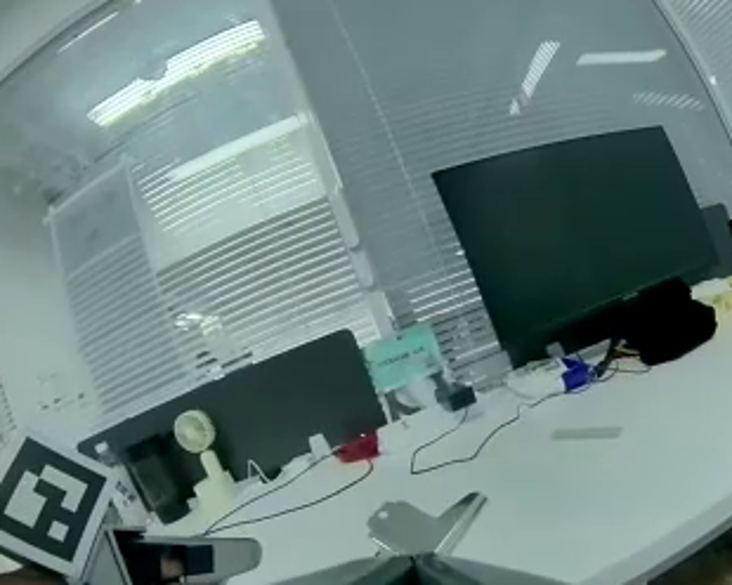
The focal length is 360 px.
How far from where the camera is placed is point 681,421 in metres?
0.28

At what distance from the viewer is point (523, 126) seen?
2.867ft

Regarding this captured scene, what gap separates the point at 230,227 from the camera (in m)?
0.88

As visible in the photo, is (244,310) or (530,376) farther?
(244,310)

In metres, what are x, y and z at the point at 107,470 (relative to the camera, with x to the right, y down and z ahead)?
(-0.149, 0.090, 0.163)

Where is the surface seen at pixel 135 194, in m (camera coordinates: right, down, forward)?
(-0.615, -0.285, 0.916)

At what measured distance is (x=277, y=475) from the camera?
698mm

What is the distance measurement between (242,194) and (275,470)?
659mm

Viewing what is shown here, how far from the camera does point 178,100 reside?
0.95m

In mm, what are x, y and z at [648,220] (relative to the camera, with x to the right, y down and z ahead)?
(600, -190, 657)

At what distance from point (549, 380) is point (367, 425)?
385 mm

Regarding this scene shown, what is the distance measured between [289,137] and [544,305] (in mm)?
720

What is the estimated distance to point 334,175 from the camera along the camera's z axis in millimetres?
871

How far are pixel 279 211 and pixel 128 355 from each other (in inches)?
20.84

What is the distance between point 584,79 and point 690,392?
0.96m

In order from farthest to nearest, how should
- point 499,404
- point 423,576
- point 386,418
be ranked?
point 386,418 > point 499,404 > point 423,576

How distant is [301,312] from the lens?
831mm

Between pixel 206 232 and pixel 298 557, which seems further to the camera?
pixel 206 232

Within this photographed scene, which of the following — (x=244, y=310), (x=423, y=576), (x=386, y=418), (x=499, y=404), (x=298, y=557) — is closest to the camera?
(x=423, y=576)

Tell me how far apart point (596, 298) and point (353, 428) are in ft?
1.88

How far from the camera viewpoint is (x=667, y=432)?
27.7cm

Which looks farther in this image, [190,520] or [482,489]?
[190,520]

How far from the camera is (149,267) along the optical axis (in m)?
0.88
